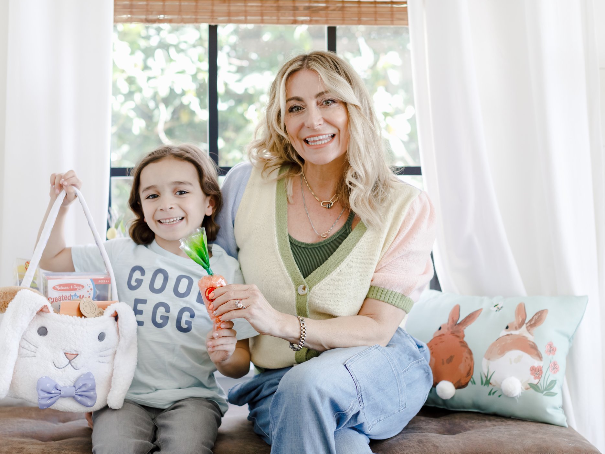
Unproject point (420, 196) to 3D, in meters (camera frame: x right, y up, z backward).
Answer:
(0.33, 0.08, -1.70)

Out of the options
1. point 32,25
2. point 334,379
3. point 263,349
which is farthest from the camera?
point 32,25

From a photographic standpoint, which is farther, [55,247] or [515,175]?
[515,175]

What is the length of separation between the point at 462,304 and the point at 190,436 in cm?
97

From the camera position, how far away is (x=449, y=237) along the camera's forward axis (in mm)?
2110

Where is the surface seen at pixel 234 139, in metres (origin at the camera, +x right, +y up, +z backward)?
(-0.28, 0.35, -2.44)

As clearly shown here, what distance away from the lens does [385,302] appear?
5.18ft

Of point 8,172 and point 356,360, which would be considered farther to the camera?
point 8,172

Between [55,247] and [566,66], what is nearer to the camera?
[55,247]

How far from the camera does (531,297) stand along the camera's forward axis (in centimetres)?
187

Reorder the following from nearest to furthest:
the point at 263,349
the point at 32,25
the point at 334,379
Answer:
1. the point at 334,379
2. the point at 263,349
3. the point at 32,25

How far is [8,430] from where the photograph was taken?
1.57 metres

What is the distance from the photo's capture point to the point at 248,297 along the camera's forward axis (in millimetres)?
1342

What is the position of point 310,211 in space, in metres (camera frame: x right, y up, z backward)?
(0.02, 0.04, -1.74)

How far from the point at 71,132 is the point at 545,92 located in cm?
158

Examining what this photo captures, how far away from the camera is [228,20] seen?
225 centimetres

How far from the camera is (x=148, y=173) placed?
162 centimetres

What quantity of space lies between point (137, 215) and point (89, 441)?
604 mm

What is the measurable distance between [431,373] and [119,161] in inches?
58.5

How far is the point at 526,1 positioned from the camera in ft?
6.83

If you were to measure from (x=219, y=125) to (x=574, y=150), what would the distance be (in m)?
1.31

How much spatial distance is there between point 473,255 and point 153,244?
42.4 inches

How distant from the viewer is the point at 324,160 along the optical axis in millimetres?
1663
